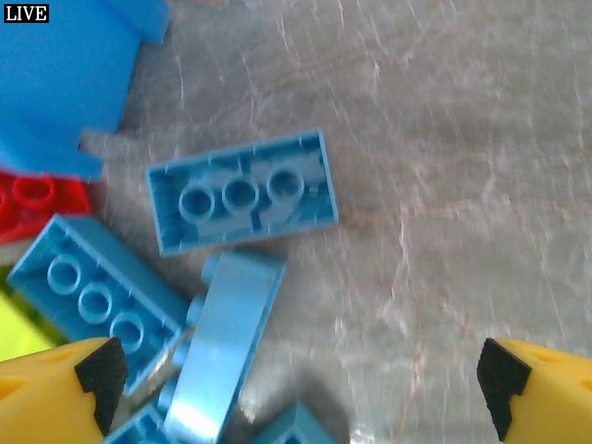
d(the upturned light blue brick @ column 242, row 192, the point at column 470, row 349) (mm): 107
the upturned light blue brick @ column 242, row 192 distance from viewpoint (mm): 129
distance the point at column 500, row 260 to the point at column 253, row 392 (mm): 113
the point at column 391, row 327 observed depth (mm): 144
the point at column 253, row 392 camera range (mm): 150
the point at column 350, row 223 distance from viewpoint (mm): 144
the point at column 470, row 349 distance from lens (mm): 141
